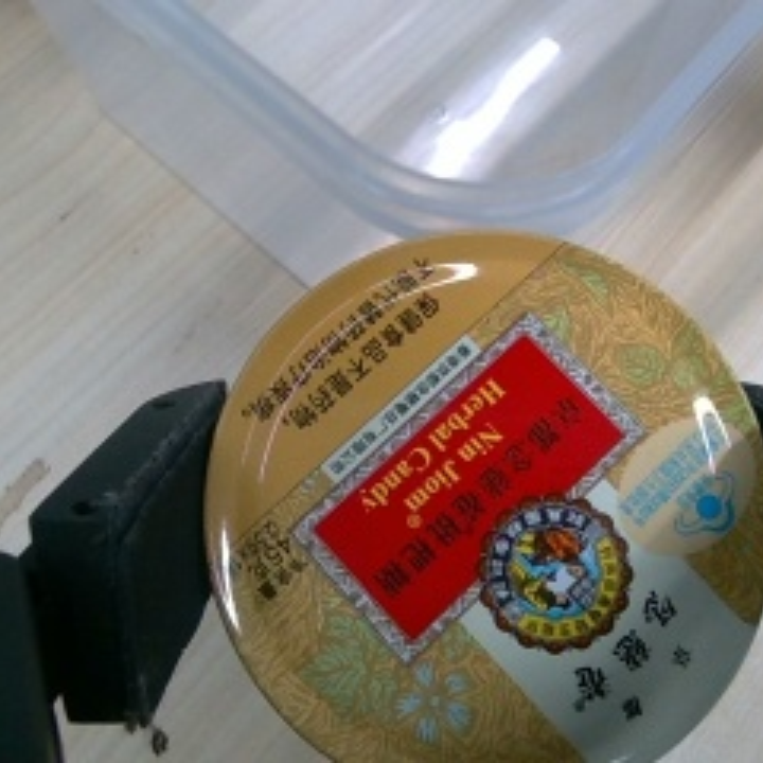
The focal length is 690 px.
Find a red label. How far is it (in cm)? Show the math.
Location: (516, 437)
Edge pixels: (362, 585), (573, 382)
Apparent span = √((573 - 362)² + (585 - 382)²) = 293 px
Real span ≈ 3.3 cm
Depth = focal length · real span / apparent span = 690 · 3.3 / 293 = 7.8 cm
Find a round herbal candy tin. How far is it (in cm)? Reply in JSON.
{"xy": [488, 491], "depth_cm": 7.8}
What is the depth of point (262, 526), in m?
0.078
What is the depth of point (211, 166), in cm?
22.2
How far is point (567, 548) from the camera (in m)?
0.077
